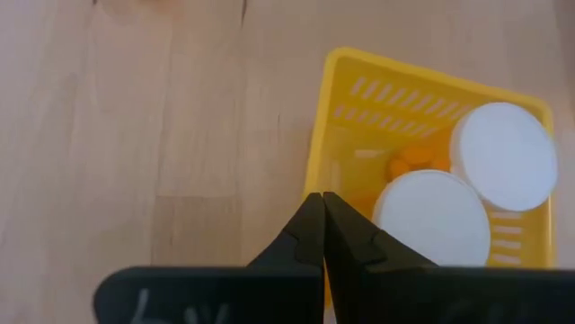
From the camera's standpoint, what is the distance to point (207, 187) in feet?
0.513

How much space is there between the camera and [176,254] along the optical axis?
0.486ft

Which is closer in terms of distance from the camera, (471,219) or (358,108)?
(471,219)

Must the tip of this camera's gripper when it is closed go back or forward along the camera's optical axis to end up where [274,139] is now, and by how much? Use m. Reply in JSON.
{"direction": "forward", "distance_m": 0.058}

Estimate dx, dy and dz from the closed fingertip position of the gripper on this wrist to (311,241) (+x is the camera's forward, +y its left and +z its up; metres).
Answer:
(-0.040, 0.005, 0.000)

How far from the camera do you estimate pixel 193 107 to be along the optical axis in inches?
6.39

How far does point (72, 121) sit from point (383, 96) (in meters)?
0.159

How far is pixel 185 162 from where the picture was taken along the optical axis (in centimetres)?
15.7

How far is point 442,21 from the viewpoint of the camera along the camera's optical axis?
20.3 cm

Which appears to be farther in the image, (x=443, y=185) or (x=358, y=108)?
(x=358, y=108)

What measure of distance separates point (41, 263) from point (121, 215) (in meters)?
0.040

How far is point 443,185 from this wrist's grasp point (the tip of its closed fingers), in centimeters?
4.9

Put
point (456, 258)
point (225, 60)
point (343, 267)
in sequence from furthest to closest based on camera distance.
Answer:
point (225, 60) > point (456, 258) > point (343, 267)

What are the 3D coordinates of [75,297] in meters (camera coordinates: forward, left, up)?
(0.137, 0.101, -0.064)

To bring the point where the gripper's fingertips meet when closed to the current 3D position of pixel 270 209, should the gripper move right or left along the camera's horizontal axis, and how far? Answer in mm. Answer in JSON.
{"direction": "left", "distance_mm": 20}

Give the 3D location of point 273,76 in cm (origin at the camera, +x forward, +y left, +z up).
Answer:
(17.4, 0.9, 5.2)

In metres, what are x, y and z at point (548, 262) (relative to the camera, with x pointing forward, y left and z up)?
(0.119, -0.107, -0.041)

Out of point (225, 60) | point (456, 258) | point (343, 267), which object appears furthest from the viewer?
point (225, 60)

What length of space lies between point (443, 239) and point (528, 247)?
50 millimetres

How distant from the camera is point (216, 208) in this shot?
155 millimetres

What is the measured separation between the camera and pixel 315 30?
0.184 meters

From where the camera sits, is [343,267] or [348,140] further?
[348,140]

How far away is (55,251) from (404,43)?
0.764 ft

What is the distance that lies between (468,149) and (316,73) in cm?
9.8

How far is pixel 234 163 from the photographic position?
16.1cm

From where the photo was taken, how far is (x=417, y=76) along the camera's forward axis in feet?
0.427

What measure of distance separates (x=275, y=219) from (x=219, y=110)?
0.224ft
